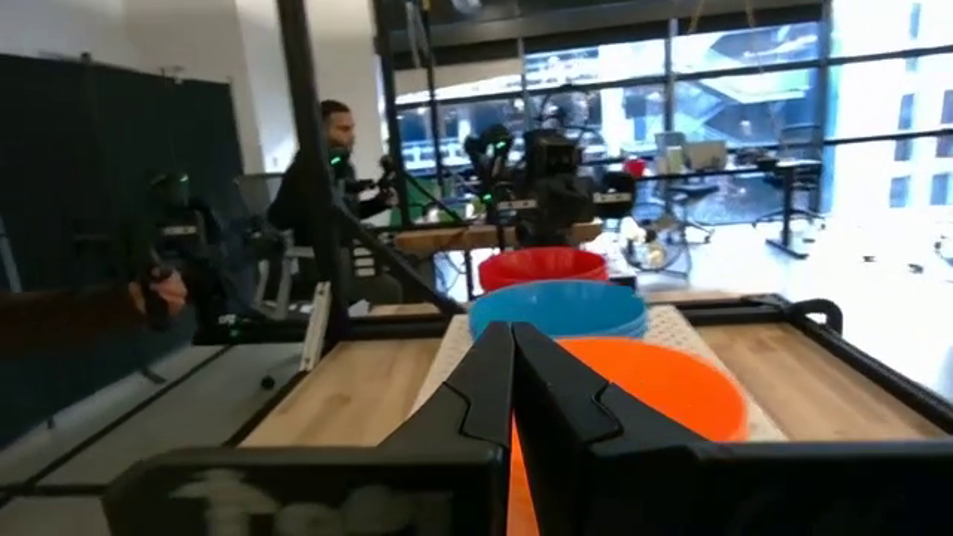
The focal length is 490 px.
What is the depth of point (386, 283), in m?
1.99
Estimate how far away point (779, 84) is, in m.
4.48
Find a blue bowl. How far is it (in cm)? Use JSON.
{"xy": [574, 307], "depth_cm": 37.6}
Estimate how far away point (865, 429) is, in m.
0.47
